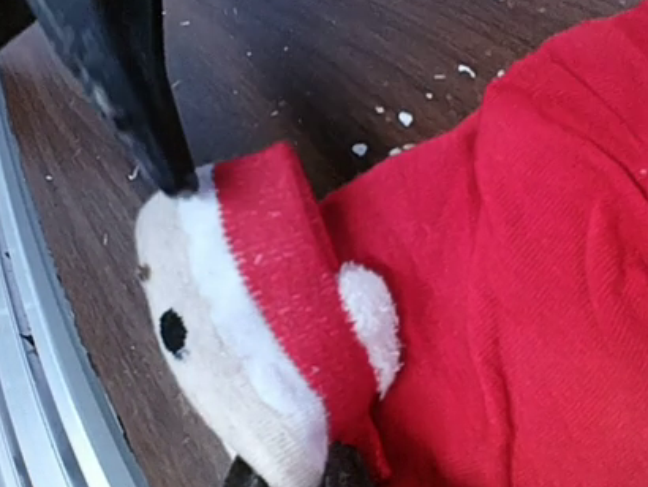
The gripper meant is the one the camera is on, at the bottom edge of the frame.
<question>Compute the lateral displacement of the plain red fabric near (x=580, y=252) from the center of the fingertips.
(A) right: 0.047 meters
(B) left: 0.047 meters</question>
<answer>(A)</answer>
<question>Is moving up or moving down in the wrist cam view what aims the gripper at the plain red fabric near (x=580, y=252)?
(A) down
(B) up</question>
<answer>(B)</answer>
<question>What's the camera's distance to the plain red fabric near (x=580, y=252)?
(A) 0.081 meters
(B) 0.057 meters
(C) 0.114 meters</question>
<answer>(A)</answer>
